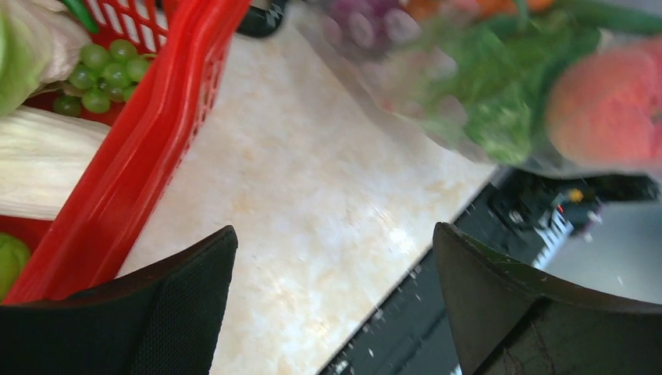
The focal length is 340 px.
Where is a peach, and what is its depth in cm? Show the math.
Pixel: (603, 117)
Endpoints: (603, 52), (603, 168)
Apparent size = 168 - 52 = 116 px
Physical size ~ 6.5 cm
Distance from the camera = focal length * physical size / apparent size = 340 * 6.5 / 116 = 19.1 cm
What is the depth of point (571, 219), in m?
0.44
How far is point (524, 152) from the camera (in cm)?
23.5
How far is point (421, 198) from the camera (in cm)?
38.4
